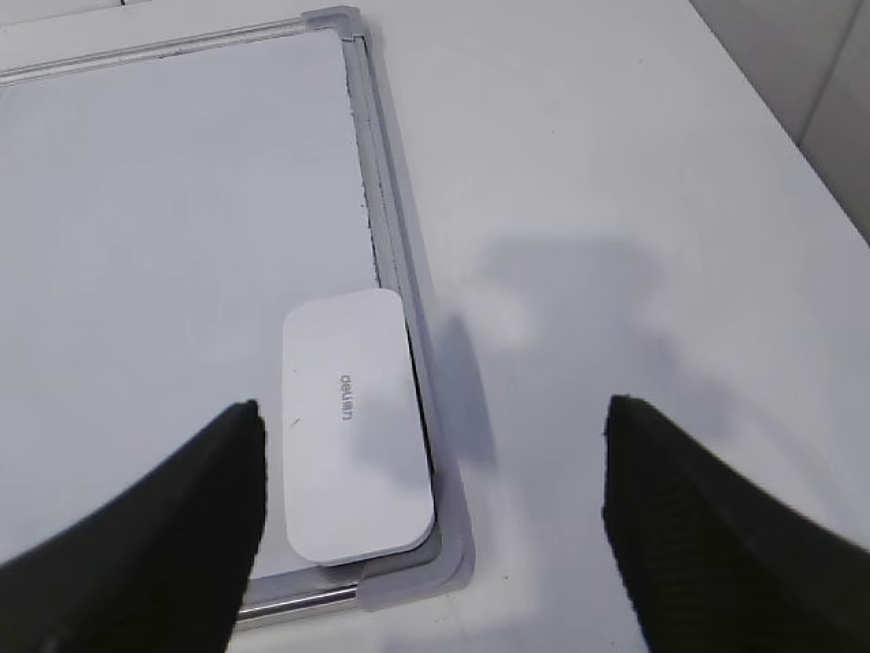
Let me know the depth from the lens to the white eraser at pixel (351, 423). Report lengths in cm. roughly 29.3cm
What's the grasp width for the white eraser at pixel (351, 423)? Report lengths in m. roughly 0.061m
